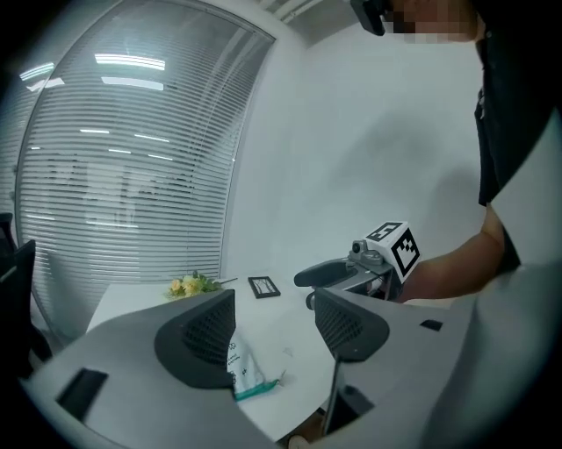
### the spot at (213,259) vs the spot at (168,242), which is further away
the spot at (213,259)

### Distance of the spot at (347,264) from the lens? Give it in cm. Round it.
22 centimeters

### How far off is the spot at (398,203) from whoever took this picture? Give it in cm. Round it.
34 centimeters

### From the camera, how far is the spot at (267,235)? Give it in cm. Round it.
77 centimeters

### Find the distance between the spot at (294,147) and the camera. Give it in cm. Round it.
69 centimeters

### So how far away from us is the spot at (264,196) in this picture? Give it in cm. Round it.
71 centimeters

